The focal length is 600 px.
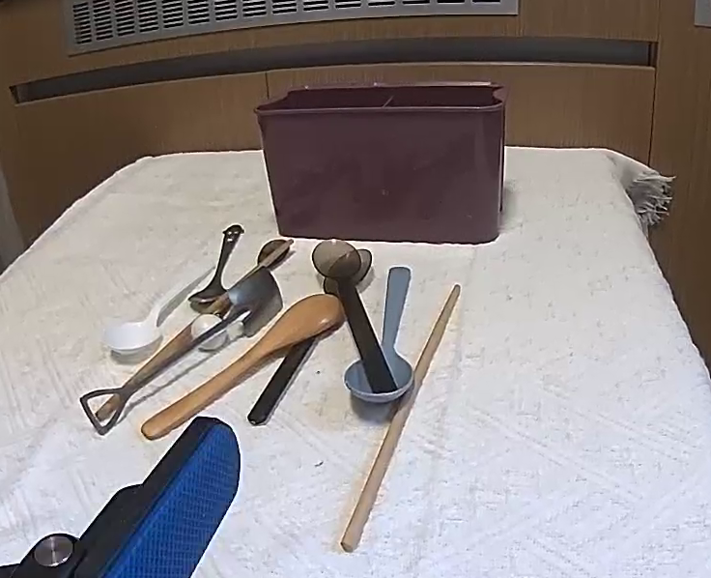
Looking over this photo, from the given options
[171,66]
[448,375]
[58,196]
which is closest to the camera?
[448,375]

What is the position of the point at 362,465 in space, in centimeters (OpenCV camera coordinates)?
(0.1, 8.0, 26.4)

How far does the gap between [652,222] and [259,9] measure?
1.698ft

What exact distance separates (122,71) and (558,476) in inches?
27.81

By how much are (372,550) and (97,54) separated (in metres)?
0.718

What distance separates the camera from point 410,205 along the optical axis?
1.413 feet

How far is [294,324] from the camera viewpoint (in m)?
0.348

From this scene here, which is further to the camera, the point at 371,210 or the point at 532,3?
the point at 532,3

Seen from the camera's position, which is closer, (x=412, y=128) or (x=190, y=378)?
(x=190, y=378)

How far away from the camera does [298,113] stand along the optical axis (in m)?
0.415

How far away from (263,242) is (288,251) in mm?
31

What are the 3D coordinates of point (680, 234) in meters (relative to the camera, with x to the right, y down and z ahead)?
(0.381, -0.062, 0.626)

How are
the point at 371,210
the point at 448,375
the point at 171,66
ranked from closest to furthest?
the point at 448,375 → the point at 371,210 → the point at 171,66

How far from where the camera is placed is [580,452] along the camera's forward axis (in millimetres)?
248

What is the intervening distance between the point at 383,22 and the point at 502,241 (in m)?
0.308

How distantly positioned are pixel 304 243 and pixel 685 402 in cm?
30.5

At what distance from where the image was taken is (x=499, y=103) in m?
0.398

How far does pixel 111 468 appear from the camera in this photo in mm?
276

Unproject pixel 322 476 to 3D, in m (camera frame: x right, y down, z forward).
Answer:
(-0.017, 0.084, 0.260)

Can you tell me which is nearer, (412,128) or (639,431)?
(639,431)

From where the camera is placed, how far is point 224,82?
67.5cm

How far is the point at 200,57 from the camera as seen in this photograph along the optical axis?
667mm

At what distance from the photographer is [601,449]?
0.247 metres
